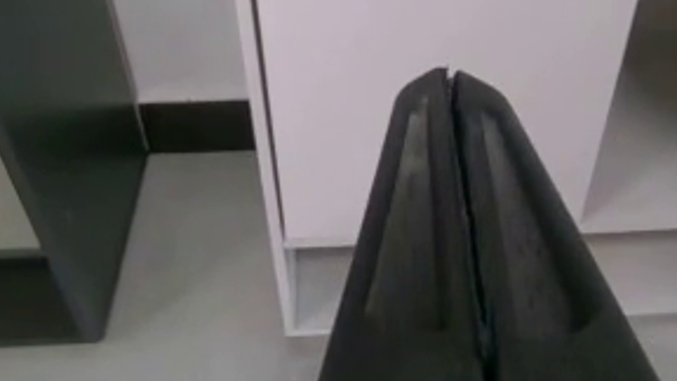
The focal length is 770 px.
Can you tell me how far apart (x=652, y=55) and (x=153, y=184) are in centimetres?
52.5

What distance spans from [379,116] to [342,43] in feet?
0.206

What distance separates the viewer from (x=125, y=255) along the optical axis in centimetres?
76.4

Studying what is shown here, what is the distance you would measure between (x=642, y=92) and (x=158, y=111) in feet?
1.612

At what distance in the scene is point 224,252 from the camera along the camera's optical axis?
75.5 cm

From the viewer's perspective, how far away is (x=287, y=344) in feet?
2.259

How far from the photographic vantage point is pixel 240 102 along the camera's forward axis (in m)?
0.819

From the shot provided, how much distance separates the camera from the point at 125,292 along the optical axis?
0.732 meters

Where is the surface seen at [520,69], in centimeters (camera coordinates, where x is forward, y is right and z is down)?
(48.6, 11.7, -7.8)

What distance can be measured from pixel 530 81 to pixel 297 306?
0.307 meters

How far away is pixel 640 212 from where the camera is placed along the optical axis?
613 millimetres

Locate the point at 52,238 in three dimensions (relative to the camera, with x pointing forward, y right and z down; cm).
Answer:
(59.9, -21.5, 3.5)

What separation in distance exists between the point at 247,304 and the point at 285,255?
0.125 meters

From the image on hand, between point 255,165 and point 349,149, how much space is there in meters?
0.329

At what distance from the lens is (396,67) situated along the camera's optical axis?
480 millimetres

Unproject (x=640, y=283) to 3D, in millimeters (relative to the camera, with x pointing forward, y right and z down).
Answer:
(677, 269, 83)

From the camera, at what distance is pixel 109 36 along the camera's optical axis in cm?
73.5

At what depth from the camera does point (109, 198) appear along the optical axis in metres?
0.728
